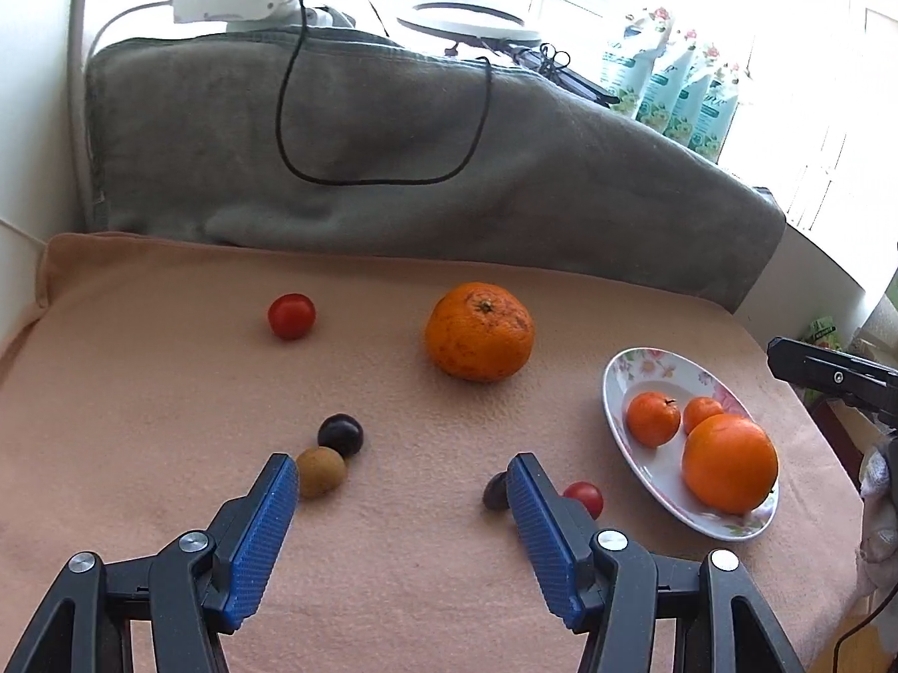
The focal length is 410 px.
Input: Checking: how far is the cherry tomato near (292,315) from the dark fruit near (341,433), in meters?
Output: around 0.097 meters
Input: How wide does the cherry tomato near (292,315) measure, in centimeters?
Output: around 3.4 centimeters
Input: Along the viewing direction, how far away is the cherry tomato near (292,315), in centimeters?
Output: around 26.7 centimeters
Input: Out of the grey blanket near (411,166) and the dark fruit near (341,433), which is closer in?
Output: the dark fruit
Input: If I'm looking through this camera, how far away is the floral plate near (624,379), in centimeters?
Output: around 27.7 centimeters
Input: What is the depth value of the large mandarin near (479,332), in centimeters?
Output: around 24.8 centimeters
